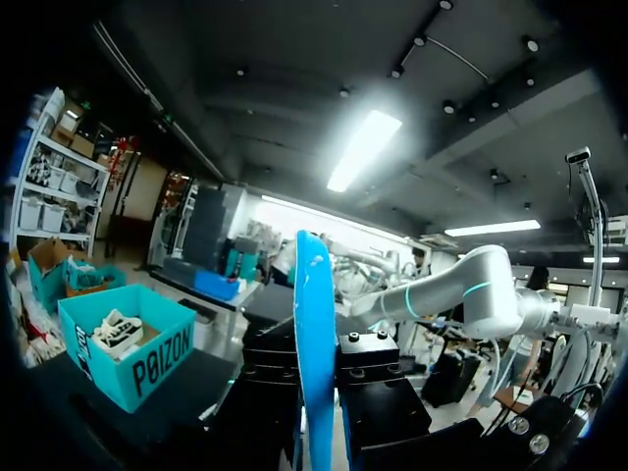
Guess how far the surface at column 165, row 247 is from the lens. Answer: 345.8 centimetres
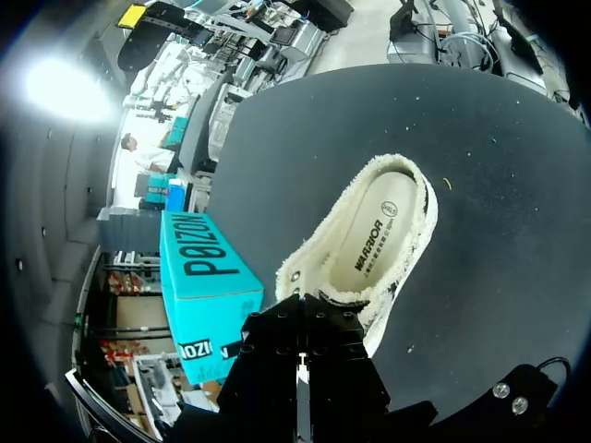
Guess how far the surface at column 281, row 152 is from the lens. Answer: 32.0 centimetres
